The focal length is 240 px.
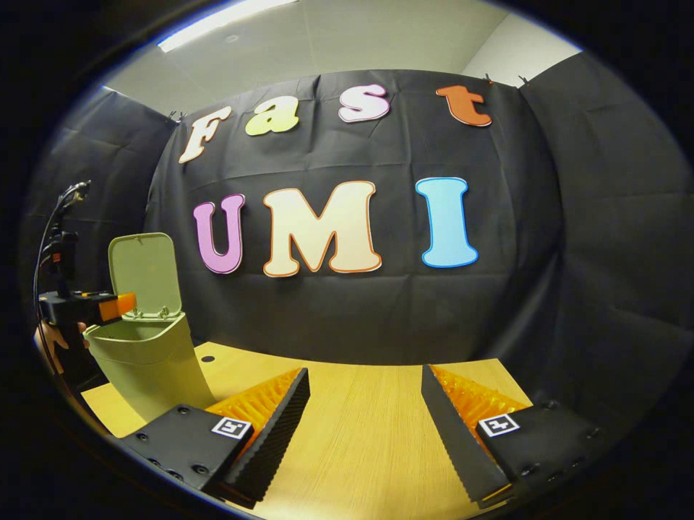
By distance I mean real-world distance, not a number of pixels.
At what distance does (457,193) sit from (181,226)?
1.064 meters

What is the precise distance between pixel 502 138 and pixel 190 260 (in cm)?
132.0

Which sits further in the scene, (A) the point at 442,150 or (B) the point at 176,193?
(B) the point at 176,193

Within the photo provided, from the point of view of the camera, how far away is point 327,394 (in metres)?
0.521

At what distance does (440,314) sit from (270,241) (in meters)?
0.607

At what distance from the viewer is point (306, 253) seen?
0.721 m

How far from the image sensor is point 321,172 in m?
0.716

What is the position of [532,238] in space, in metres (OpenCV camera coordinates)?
(0.603, -0.085, 0.577)

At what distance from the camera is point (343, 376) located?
0.623m

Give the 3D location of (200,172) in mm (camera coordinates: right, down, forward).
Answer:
(-632, -420, 777)

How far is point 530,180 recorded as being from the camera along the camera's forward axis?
0.573 metres

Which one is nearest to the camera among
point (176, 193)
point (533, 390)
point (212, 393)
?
point (212, 393)

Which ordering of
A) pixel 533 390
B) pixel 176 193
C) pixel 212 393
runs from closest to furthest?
pixel 212 393
pixel 533 390
pixel 176 193

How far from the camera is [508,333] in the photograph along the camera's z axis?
2.025 feet

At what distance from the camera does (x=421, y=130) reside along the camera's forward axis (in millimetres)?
654

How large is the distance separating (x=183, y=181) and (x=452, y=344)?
1305mm

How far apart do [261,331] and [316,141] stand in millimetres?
806

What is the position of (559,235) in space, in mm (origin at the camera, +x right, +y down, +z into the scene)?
(745, -106, 558)

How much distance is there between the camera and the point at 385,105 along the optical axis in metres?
0.682

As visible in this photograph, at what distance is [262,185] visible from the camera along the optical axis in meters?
0.732

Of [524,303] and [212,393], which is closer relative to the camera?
[212,393]

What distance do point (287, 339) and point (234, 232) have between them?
465 millimetres
